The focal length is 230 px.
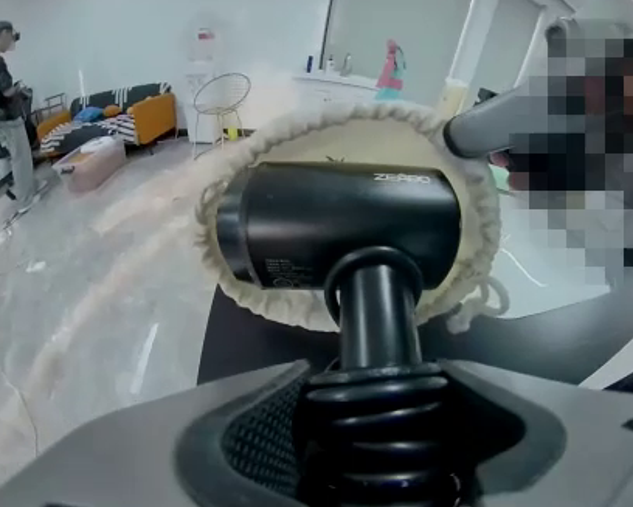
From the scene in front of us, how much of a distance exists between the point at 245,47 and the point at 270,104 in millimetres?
650

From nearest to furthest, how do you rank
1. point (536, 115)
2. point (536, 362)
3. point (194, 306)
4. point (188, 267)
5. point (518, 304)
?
point (536, 115)
point (536, 362)
point (518, 304)
point (194, 306)
point (188, 267)

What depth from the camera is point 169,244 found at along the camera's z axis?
126.5cm

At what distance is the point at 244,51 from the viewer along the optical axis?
192.0 centimetres

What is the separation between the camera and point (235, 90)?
2153 mm

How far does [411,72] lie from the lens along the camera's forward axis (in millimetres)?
2092

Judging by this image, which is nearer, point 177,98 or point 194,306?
point 194,306

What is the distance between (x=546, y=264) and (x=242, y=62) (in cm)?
285.7

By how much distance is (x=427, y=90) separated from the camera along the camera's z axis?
7.293ft

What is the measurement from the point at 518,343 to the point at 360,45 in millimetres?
2920

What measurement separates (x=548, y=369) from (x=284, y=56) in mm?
2825

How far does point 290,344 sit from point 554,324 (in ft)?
0.791

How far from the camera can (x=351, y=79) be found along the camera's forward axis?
5.836 ft

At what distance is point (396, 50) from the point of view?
26.3 cm

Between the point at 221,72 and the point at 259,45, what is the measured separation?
1.562ft

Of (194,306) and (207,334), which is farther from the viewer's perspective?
(194,306)

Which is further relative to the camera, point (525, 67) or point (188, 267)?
point (525, 67)

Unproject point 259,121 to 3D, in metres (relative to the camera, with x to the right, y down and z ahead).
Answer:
(-0.675, -1.458, 2.439)

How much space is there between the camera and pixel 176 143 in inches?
91.25

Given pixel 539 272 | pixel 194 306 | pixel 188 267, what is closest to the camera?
pixel 539 272

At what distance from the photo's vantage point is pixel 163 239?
4.208 ft

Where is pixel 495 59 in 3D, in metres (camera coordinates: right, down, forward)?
(2.014, -2.387, 1.764)

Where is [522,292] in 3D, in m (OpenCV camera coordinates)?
(0.207, 0.042, 0.180)
